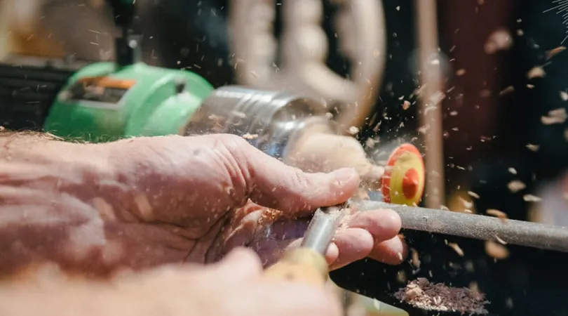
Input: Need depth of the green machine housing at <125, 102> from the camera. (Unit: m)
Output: 0.631 m
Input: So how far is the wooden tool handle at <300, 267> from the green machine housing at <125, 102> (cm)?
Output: 31.2 cm
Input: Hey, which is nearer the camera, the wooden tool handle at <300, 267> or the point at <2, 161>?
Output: The wooden tool handle at <300, 267>
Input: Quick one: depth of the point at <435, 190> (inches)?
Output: 30.6 in
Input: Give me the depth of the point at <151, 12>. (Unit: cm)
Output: 84.5 cm
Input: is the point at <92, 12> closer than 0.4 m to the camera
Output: No
